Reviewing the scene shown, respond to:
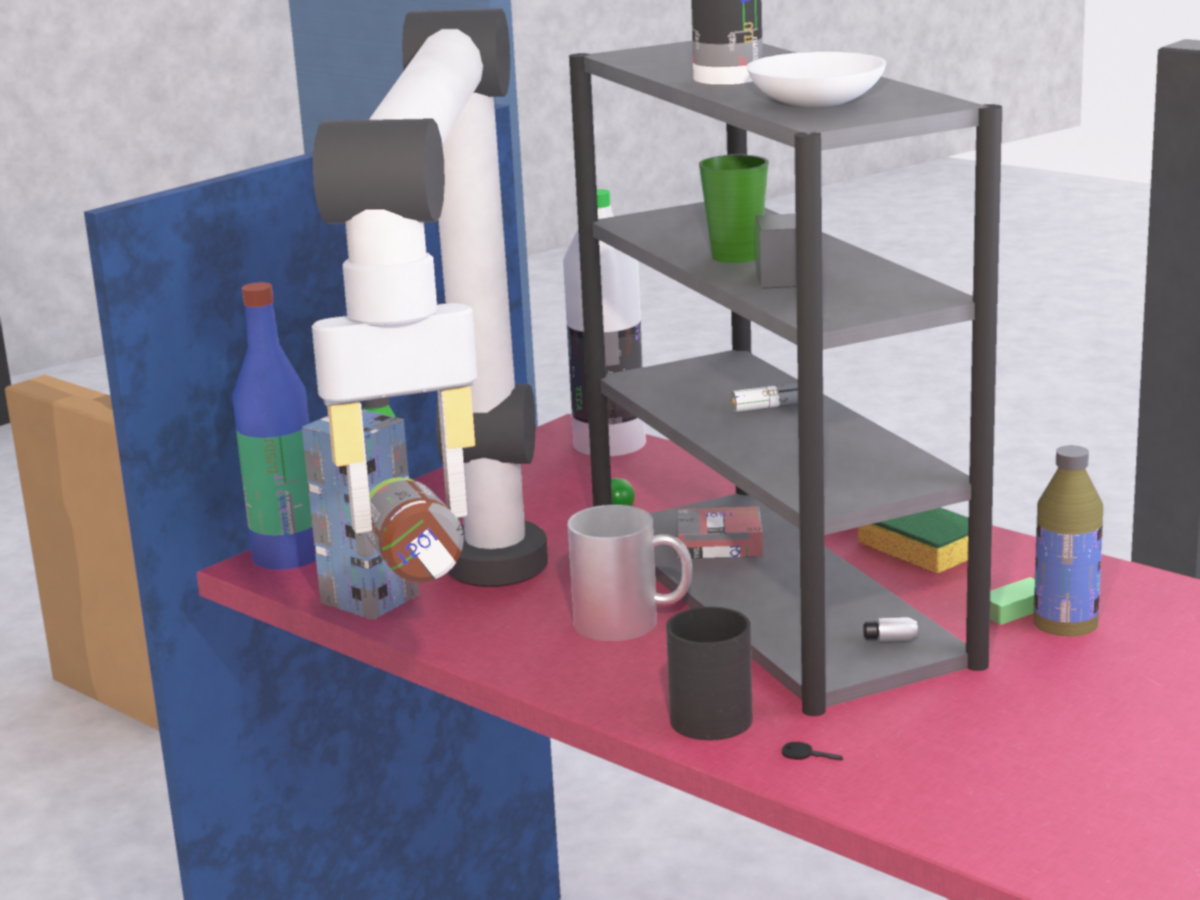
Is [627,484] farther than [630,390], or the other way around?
[627,484]

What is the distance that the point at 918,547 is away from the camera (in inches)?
80.24

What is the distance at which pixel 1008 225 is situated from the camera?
611.4 cm

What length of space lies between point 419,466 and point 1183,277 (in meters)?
1.35

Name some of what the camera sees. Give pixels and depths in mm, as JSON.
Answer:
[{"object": "mug", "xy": [618, 572], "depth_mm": 1898}, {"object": "block", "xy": [1012, 601], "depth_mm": 1917}]

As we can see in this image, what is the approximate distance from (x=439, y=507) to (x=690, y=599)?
42.1cm

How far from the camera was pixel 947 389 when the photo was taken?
187.80 inches

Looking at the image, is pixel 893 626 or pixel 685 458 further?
pixel 685 458

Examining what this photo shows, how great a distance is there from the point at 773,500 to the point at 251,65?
390.9 centimetres

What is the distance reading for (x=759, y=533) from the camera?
2.04 m

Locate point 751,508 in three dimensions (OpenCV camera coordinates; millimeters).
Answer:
(160, 62, 2103)

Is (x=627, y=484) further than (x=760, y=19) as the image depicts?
Yes

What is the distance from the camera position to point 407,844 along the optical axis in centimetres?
258.7

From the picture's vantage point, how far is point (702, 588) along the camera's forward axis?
6.528 feet

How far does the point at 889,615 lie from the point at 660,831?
119.0 centimetres

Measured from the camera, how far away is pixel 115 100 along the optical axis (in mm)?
5170

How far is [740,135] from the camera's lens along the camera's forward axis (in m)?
2.06

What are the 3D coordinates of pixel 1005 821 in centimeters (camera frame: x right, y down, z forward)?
(32.3, 29.6, 159.3)
